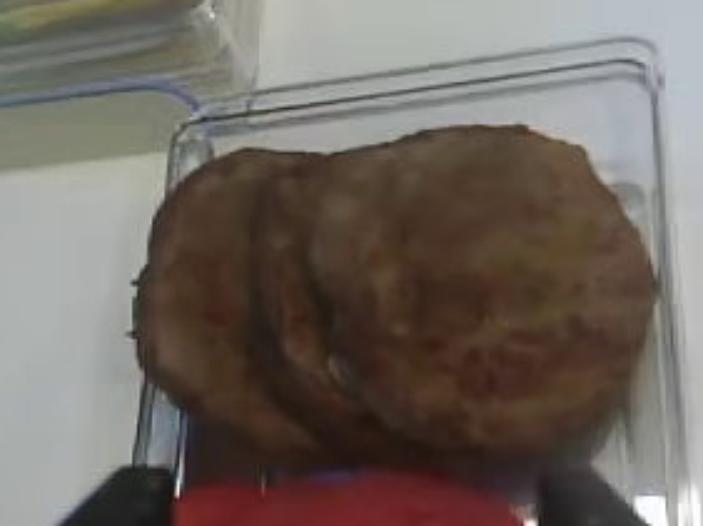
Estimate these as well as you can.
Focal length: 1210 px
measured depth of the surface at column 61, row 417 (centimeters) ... 36.8
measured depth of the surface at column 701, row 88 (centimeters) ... 35.5
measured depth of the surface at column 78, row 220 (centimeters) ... 40.0
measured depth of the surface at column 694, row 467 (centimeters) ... 30.8
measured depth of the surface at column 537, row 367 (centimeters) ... 29.7
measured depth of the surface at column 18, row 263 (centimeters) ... 39.9
